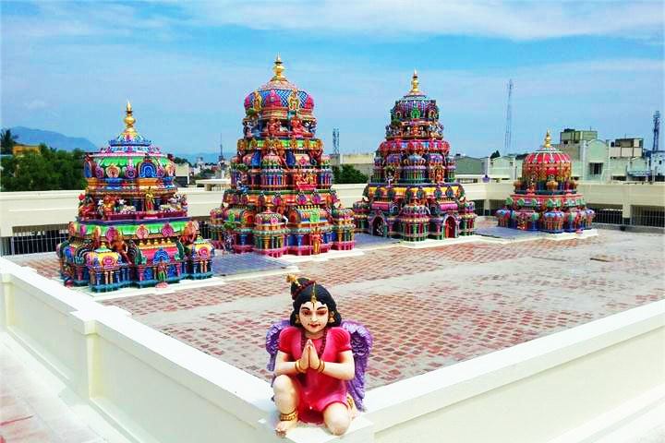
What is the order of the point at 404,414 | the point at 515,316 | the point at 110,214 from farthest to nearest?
the point at 110,214 → the point at 515,316 → the point at 404,414

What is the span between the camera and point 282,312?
1104 cm

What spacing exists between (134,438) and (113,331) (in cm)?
141

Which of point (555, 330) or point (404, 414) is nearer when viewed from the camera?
point (404, 414)

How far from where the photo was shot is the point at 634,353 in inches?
308

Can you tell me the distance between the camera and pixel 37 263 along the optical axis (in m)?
16.6

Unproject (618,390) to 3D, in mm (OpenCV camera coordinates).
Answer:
(3865, 2291, 7625)

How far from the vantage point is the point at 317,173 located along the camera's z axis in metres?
18.9

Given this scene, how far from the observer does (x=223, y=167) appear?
230 feet

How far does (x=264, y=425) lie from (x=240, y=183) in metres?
14.6

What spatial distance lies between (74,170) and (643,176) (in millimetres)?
39850

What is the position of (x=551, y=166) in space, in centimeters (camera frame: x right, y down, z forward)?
(916, -230, 2356)

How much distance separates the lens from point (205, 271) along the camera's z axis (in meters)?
13.8

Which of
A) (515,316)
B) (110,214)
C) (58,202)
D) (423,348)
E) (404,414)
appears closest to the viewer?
(404,414)

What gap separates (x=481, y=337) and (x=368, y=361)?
2.25 metres

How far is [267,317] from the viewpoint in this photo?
1073 centimetres

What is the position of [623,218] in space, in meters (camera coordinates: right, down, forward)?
(13.80, -0.15, 26.70)

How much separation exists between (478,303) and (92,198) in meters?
8.98

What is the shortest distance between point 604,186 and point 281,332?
26.5 m

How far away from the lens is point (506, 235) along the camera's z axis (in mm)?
22250

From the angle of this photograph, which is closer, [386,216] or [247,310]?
[247,310]

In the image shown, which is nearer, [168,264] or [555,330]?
[555,330]

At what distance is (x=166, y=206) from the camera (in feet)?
44.0
